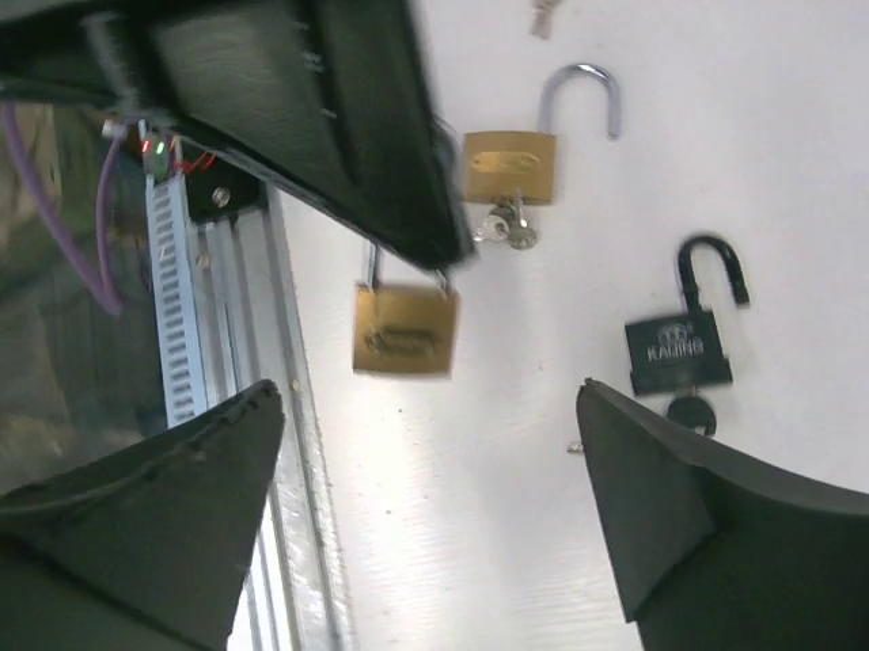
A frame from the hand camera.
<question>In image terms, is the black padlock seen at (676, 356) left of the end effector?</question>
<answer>No.</answer>
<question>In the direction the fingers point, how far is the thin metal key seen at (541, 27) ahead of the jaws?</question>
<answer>The thin metal key seen at (541, 27) is 35.7cm ahead.</answer>
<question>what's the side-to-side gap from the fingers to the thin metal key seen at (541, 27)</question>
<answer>Roughly 8.1cm right for the thin metal key seen at (541, 27).</answer>
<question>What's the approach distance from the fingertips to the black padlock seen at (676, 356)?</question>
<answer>10.9cm more.</answer>
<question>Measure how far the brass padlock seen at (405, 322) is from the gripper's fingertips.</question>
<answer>Around 2.1cm to the brass padlock seen at (405, 322).</answer>
